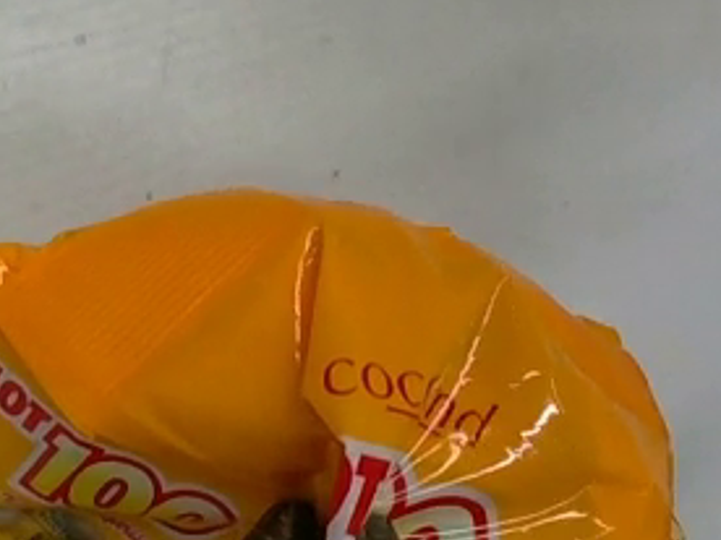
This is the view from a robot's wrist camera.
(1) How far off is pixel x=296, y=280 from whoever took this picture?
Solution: 13.7 centimeters
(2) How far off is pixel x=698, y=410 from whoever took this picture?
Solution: 31.9 centimeters
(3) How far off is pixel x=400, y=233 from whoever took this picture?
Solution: 14.9 centimeters
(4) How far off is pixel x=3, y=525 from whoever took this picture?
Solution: 15.9 centimeters
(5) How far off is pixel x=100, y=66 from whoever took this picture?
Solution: 22.4 centimeters
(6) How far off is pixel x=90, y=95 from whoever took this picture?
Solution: 22.3 centimeters
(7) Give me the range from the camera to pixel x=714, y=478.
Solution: 32.4 centimeters
